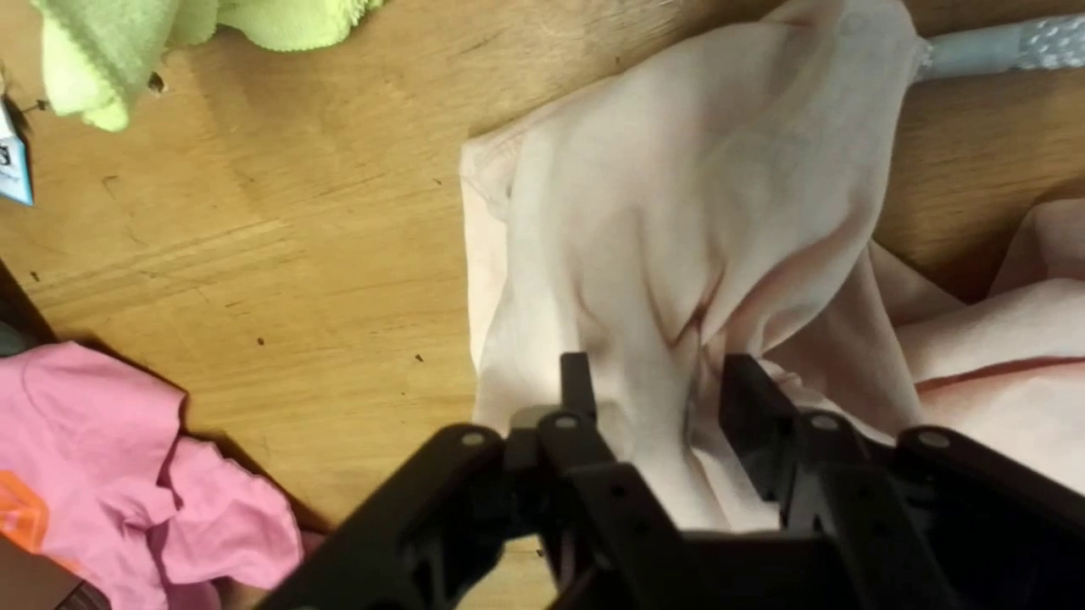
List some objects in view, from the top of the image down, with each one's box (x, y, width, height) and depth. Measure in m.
yellow-green towel: [31, 0, 351, 131], 0.166 m
blue and white packet: [0, 103, 33, 103], 0.316 m

